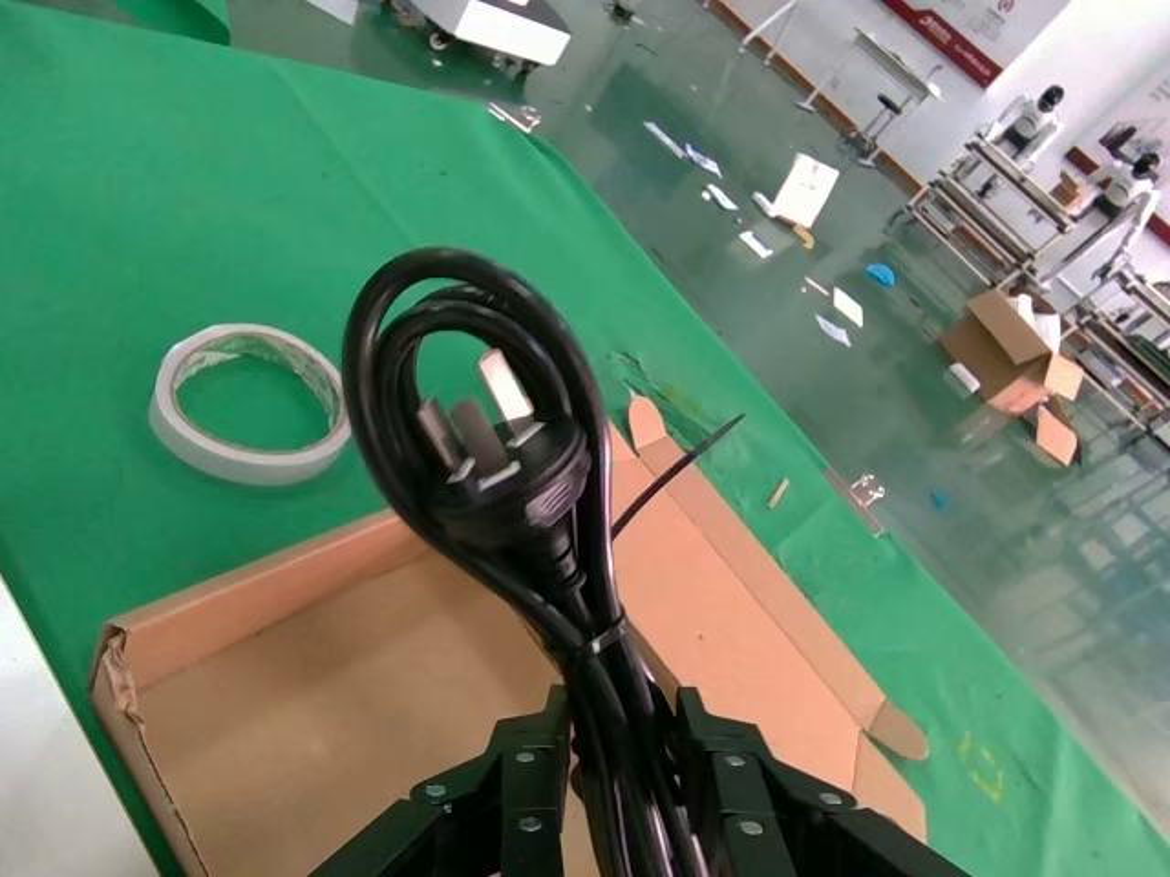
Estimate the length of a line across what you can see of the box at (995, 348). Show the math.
True span: about 57.7 cm
Endpoints: (964, 318), (1047, 398)
Apparent span = sqrt((1047 - 964)^2 + (398 - 318)^2) = 115 px
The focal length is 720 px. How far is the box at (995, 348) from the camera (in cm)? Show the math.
Distance = focal length * true span / apparent span = 720 * 57.7 / 115 = 361.3 cm
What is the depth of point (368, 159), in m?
0.561
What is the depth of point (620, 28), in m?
4.643
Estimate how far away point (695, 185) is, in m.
3.467
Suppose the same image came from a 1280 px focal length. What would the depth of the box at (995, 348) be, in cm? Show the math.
Distance = focal length * true span / apparent span = 1280 * 57.7 / 115 = 642.2 cm
